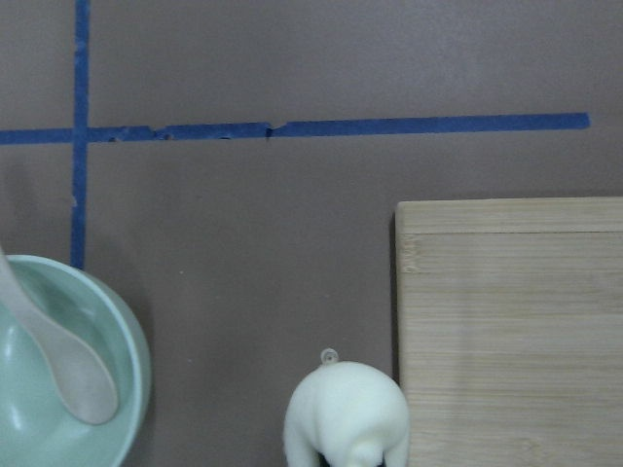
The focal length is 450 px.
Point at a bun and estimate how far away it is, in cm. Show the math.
Position in the image: (348, 413)
Opposite edges: (287, 408), (408, 408)
Span in the image = 408 - 287 = 121 px
Physical span ~ 4.5 cm
Depth = focal length * physical span / span in the image = 450 * 4.5 / 121 = 16.7 cm
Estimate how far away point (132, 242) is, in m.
0.301
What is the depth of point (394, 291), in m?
0.281
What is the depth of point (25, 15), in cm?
31.8
